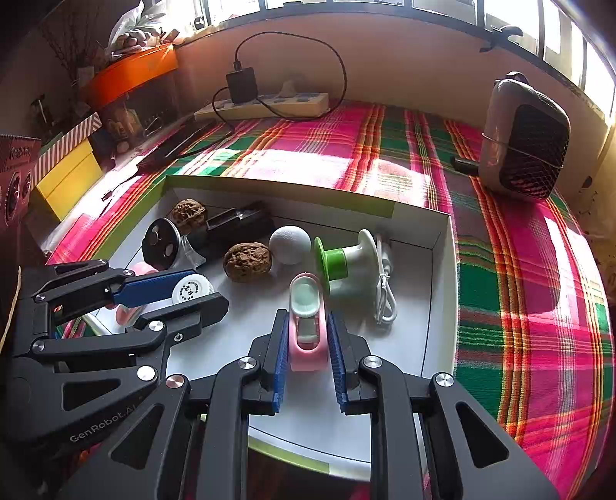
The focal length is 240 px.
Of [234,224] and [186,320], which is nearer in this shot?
[186,320]

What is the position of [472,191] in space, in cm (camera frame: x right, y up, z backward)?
(17.7, 7.1, -19.9)

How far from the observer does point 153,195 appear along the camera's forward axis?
0.596 ft

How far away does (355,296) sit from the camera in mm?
139

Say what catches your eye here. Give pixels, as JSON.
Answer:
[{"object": "white cable", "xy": [385, 296]}]

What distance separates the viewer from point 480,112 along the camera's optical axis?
29.5 centimetres

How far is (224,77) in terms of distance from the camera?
0.403 meters

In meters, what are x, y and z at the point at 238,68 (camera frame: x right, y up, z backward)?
(-0.124, 0.346, -0.316)

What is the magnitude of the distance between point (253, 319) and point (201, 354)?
3.9cm

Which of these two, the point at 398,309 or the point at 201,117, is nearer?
the point at 398,309

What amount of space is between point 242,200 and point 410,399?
17.6cm

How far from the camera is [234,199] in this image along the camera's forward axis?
186 millimetres

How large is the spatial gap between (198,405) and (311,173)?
0.700 feet

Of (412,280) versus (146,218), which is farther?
(146,218)

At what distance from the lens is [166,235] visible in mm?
156

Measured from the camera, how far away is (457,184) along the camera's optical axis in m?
0.206

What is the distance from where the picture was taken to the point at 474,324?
0.392ft

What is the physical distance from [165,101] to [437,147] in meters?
0.589
